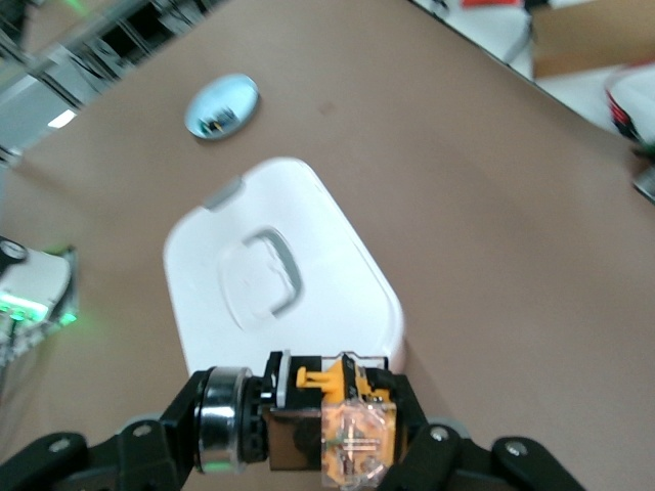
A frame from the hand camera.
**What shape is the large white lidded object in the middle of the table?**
Rectangular with rounded corners

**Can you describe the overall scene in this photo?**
A white container with a closed lid sits on a brown tabletop, with a small pale blue dish holding some little items beyond it. Black gripper parts with an orange and clear mechanism stretch across the bottom edge. Other equipment, some lit by green light, is visible at the left, and a brown cardboard-like object and cables are at the upper right.

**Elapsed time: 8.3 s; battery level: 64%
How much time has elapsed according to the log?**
8.3 s

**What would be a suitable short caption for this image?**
Robot gripper facing a white lidded container

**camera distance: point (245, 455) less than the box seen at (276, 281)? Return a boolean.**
true

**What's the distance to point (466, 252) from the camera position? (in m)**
roughly 0.547 meters

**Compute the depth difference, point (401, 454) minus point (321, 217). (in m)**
roughly -0.343 meters

